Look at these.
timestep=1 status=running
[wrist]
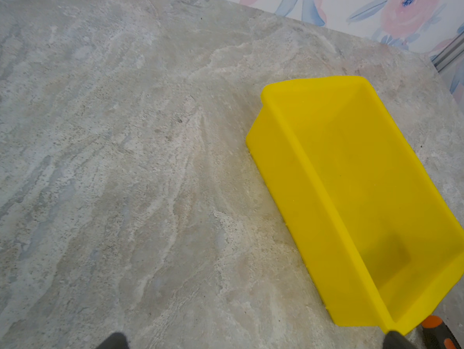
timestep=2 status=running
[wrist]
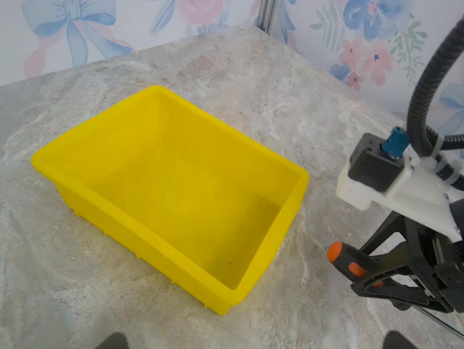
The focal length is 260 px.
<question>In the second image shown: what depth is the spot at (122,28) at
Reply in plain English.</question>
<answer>The camera's distance to the spot at (122,28) comes out to 54.1 cm.</answer>
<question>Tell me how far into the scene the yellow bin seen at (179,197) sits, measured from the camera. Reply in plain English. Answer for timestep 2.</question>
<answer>The distance between the lens and the yellow bin seen at (179,197) is 35.3 cm.</answer>
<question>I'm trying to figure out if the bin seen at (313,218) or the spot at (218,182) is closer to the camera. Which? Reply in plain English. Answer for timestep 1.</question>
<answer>Of the bin seen at (313,218) and the spot at (218,182), nearest the camera position is the bin seen at (313,218).</answer>
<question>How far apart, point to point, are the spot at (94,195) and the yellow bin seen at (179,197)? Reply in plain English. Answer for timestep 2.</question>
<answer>The estimated distance from the yellow bin seen at (179,197) to the spot at (94,195) is 11.4 cm.</answer>
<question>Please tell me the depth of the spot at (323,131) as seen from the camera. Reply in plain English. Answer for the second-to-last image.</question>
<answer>The camera sees the spot at (323,131) at a depth of 37.6 cm.</answer>
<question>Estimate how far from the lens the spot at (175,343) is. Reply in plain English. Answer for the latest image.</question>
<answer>The estimated depth of the spot at (175,343) from the camera is 25.1 cm.</answer>
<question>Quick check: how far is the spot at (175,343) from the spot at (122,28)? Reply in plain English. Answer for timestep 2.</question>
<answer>A straight line from the spot at (175,343) to the spot at (122,28) would be 52.3 cm long.</answer>
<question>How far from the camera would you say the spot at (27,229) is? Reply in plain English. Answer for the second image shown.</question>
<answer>The camera's distance to the spot at (27,229) comes out to 30.5 cm.</answer>
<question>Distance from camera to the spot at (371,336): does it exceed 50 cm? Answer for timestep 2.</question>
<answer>No</answer>
